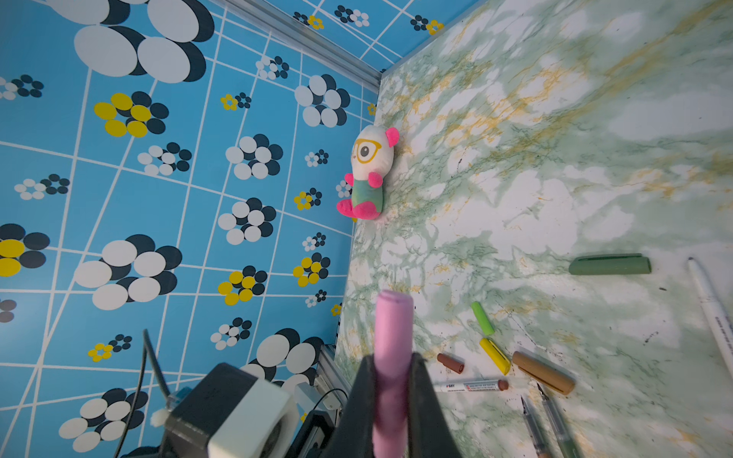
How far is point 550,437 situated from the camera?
0.829 ft

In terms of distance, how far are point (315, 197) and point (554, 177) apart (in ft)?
1.792

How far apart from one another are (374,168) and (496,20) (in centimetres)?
29.9

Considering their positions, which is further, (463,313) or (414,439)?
(463,313)

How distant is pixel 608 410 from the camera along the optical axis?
222 millimetres

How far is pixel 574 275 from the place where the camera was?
258 millimetres

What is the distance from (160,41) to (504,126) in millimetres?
645

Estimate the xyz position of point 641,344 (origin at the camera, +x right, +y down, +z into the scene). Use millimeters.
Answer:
(210, 95, 211)

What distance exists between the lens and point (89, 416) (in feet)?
1.559

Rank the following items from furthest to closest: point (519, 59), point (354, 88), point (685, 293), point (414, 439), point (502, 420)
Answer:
point (354, 88), point (519, 59), point (502, 420), point (685, 293), point (414, 439)

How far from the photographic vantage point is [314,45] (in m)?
0.630

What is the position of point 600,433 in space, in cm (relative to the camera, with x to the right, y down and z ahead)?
(18.5, 17.3, 22.3)

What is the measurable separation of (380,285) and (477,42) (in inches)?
17.49

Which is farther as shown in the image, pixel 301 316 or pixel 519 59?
pixel 301 316

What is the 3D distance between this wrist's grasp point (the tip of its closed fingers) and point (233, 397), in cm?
7.9

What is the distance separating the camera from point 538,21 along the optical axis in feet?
1.097

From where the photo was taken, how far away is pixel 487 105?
38.0cm

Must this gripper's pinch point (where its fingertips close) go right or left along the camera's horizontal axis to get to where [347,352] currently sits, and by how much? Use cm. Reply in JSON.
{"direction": "left", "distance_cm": 9.2}

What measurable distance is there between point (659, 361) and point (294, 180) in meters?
0.667

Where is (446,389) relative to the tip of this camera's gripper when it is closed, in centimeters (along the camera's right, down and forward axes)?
(8.3, 16.6, 26.1)

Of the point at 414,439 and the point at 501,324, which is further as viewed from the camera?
the point at 501,324

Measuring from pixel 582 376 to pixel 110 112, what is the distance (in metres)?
0.784

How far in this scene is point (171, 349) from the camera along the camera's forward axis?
1.753 feet

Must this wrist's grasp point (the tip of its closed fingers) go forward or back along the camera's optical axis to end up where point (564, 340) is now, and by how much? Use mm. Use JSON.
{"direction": "forward", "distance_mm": 162}

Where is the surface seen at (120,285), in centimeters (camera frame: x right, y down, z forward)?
(-50.7, 11.1, 48.2)

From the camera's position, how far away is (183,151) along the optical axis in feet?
1.711

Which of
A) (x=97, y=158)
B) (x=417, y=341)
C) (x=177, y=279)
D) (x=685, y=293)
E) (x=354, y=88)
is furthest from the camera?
(x=354, y=88)
